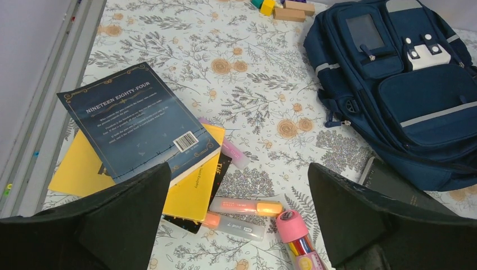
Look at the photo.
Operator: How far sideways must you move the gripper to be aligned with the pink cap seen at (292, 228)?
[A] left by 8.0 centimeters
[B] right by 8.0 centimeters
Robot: [B]
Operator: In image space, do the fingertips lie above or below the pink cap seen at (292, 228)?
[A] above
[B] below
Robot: [A]
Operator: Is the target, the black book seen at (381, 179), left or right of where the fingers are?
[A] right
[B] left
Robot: [A]
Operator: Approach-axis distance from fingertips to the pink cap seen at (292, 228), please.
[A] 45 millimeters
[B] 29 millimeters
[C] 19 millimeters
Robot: [A]
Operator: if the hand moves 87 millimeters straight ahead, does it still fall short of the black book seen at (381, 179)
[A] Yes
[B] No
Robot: [A]
